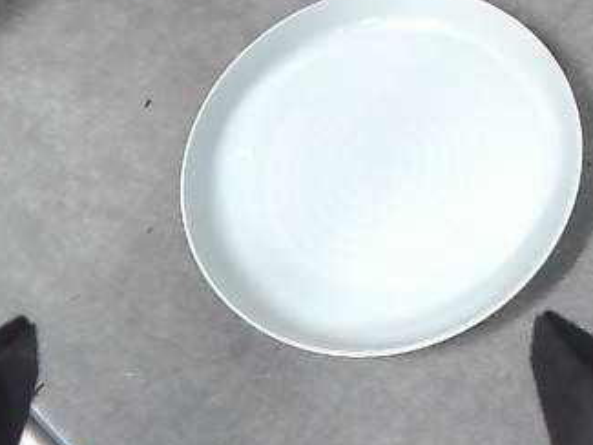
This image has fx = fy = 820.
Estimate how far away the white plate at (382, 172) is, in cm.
37.9
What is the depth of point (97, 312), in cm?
40.3
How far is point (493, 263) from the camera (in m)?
0.34
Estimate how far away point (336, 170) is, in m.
0.39
